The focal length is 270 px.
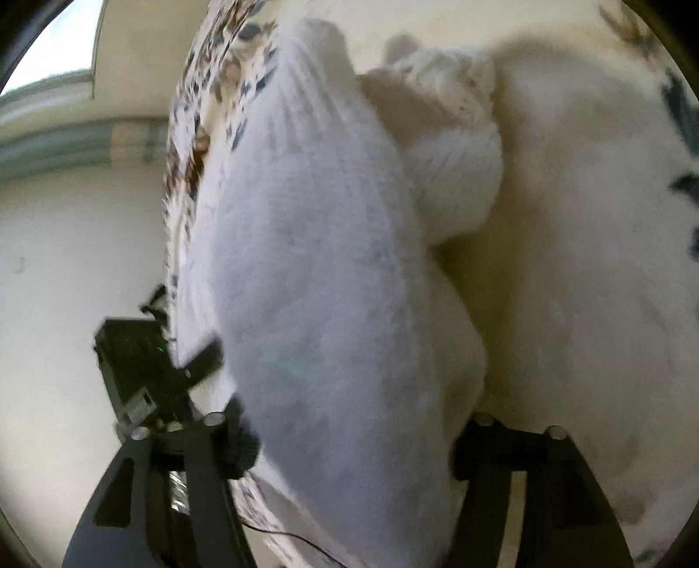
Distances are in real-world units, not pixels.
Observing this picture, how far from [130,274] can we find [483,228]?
167.6cm

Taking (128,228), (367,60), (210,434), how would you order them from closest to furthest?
(210,434), (367,60), (128,228)

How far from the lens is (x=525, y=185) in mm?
70

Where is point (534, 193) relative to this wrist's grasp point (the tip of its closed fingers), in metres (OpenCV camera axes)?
(0.058, -0.067, -0.061)

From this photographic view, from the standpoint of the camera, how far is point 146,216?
121.2cm

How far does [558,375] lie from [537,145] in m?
0.08

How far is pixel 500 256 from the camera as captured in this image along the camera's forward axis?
0.270 ft

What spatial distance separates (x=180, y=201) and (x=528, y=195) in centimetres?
53.0

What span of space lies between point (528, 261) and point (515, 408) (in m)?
0.06

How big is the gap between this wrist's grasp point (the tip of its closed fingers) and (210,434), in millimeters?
76

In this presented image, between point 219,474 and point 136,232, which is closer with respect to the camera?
point 219,474

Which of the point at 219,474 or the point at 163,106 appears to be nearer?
the point at 219,474

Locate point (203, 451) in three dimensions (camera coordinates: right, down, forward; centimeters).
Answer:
(-4.6, 5.1, 6.4)

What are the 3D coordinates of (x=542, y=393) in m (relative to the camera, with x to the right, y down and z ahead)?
(0.070, 0.038, 0.074)

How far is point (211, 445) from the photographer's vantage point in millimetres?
67

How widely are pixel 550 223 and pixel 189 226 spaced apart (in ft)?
1.50

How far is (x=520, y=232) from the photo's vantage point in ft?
0.25

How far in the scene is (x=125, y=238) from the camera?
3.682 ft

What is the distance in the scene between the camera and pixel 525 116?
0.06 meters

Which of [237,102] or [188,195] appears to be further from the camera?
[188,195]

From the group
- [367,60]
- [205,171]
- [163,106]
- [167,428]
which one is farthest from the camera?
[163,106]

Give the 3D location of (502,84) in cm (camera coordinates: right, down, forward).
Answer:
(5.5, -7.4, 6.5)

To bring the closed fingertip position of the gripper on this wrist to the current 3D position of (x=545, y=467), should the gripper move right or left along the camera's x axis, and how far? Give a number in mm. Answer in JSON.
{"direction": "right", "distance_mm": 53}

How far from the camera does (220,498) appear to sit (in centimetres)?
4.5

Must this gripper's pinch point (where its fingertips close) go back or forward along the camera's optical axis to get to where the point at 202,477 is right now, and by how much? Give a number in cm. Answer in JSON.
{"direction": "back", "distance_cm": 7.7}

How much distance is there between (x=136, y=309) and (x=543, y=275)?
1.68 m

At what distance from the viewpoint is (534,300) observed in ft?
0.24
